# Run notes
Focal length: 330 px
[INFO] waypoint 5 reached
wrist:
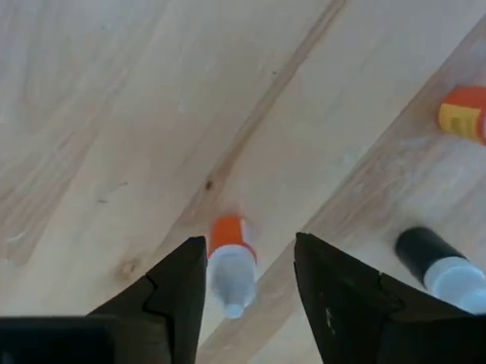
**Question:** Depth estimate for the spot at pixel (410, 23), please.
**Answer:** 12.3 centimeters

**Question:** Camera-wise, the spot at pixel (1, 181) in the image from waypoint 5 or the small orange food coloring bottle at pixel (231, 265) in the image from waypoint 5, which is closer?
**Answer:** the small orange food coloring bottle at pixel (231, 265) in the image from waypoint 5

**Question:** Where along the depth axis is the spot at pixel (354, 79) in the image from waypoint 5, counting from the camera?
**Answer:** 12.9 centimeters

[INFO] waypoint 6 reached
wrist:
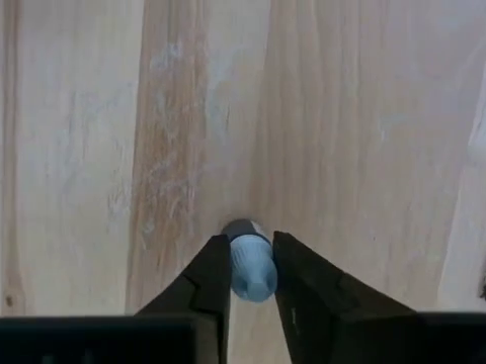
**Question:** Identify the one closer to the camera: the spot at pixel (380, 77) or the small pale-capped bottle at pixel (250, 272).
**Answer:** the small pale-capped bottle at pixel (250, 272)

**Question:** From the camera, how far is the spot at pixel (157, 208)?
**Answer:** 13.1 centimeters

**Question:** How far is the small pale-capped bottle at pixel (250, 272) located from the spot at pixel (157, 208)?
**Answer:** 5.7 centimeters

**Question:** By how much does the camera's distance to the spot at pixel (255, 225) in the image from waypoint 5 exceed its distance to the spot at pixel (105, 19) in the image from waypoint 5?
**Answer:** 3.5 centimeters

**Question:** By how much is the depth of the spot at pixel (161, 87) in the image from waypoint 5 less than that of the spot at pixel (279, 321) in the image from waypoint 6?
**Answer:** 2.5 centimeters

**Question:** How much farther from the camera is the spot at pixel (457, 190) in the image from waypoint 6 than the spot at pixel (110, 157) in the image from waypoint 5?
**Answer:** 2.4 centimeters

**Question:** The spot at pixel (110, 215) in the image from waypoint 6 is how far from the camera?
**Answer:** 12.7 centimeters

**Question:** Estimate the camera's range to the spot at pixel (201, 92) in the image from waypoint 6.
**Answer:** 12.8 centimeters

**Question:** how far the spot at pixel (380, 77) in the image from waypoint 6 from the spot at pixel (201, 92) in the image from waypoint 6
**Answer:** 7.5 centimeters

